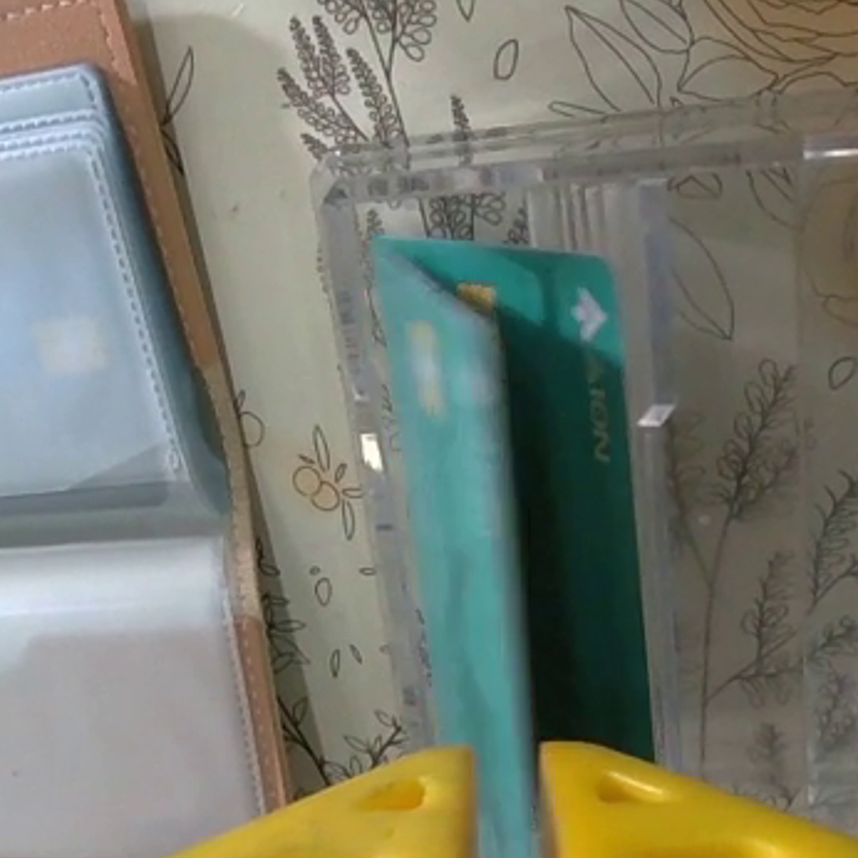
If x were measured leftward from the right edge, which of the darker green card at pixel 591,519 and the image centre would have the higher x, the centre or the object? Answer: the centre
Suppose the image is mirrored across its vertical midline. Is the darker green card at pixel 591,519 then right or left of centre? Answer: left
